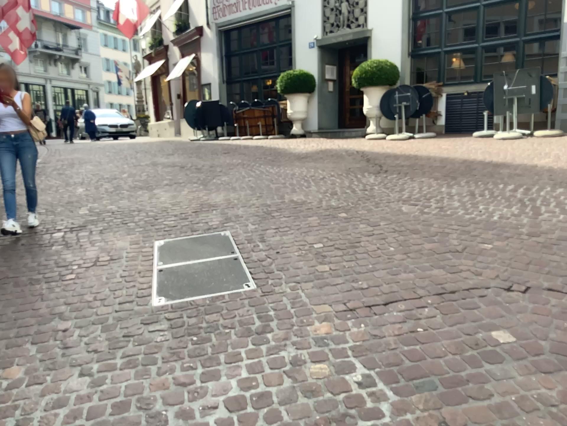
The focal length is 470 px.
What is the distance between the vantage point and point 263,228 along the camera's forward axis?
4.30 metres

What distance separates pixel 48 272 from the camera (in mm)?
3494

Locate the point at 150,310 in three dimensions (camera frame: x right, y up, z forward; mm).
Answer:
(-769, -584, 2818)

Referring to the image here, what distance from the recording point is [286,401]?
196cm

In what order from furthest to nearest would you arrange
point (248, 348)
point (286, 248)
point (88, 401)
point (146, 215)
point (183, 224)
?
point (146, 215), point (183, 224), point (286, 248), point (248, 348), point (88, 401)

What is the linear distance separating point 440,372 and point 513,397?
11.6 inches

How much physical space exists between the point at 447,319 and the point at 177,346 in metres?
1.43

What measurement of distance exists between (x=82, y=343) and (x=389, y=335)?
63.6 inches

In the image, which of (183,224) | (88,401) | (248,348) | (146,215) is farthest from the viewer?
(146,215)

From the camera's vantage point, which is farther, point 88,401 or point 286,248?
point 286,248

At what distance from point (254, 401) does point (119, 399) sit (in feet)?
1.93

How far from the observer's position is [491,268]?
3086 millimetres

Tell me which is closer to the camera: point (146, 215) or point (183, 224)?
point (183, 224)

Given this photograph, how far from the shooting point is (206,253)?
3744mm

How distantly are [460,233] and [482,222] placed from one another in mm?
357

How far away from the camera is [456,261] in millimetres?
3232

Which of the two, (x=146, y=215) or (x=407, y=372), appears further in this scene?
(x=146, y=215)

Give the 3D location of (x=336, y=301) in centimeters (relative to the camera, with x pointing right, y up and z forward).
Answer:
(34, -52, 278)

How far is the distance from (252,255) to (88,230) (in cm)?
183

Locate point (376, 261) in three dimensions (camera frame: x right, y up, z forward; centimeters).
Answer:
(69, -34, 333)

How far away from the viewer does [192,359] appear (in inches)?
90.2

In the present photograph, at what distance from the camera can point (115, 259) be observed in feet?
12.1

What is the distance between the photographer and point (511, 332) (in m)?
2.34
